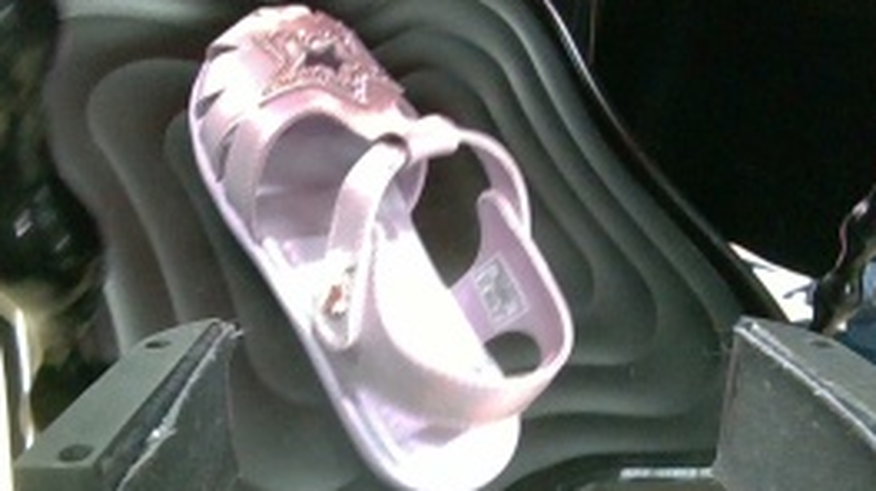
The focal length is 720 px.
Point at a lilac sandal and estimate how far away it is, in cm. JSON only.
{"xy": [316, 144], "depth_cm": 22.5}
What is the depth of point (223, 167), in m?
0.23
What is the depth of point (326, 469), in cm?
21.0
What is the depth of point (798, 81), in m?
1.08
